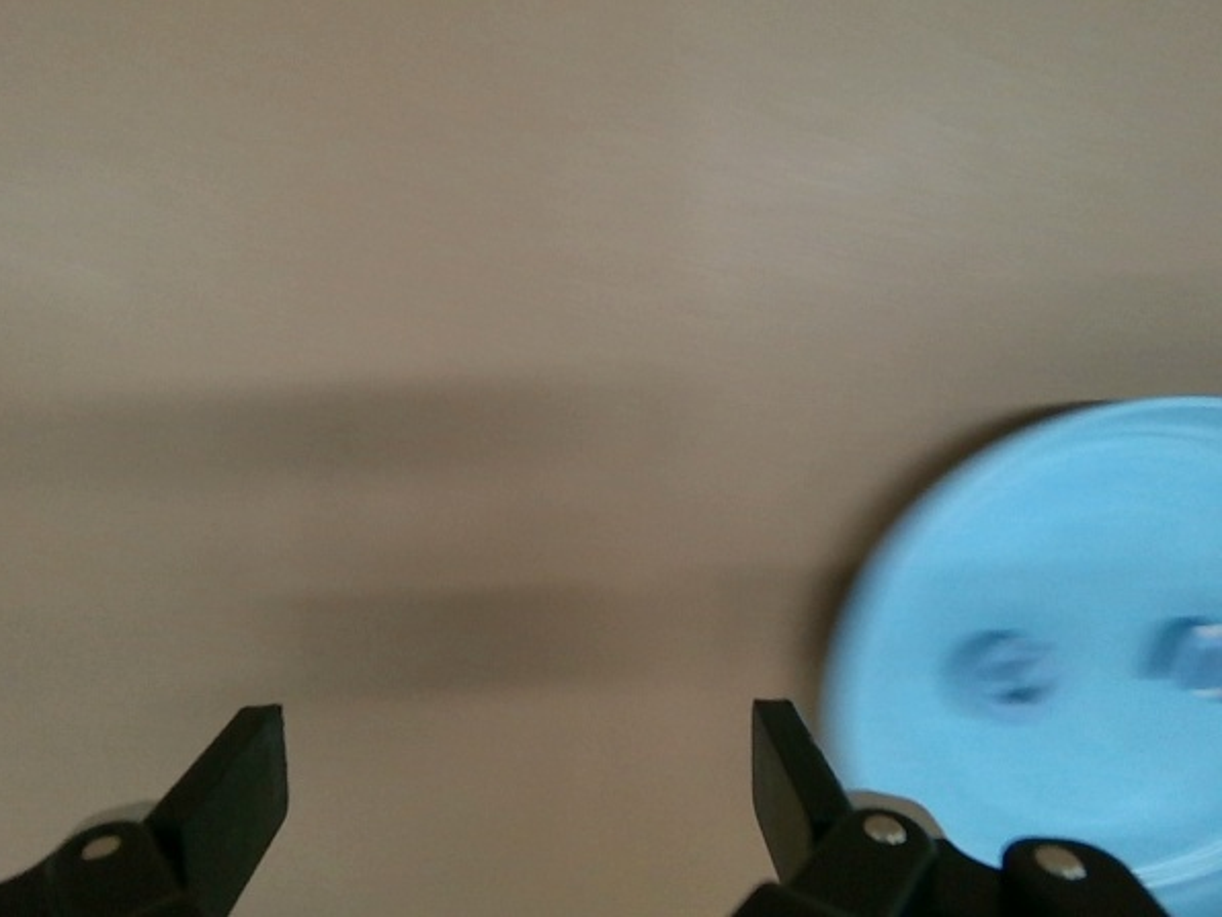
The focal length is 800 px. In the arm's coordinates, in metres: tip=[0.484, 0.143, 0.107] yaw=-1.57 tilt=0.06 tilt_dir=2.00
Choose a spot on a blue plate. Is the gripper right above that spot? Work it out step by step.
Blue plate: pixel (1024, 675)
Where the gripper would land: (554, 554)
Error right in the picture ≈ 0.161 m
Error up in the picture ≈ -0.041 m
Picture right, in the arm's axes = (cos(yaw), sin(yaw)) = (cos(-1.57), sin(-1.57)) = (0.001, -1.000)
Picture up, in the arm's axes = (-sin(yaw), cos(yaw)) = (1.000, 0.001)
Move = error right × picture right + error up × picture up = 0.161 × (0.001, -1.000) + (-0.041) × (1.000, 0.001) = (-0.041, -0.161) m
Goal = tip + move = (0.484, 0.143) + (-0.041, -0.161) = (0.443, -0.018) m
Distance to move = √((-0.041)² + (-0.161)²) = 0.166 m
Lined up (within 0.02 m)? 0.166 ≥ 0.02, so no
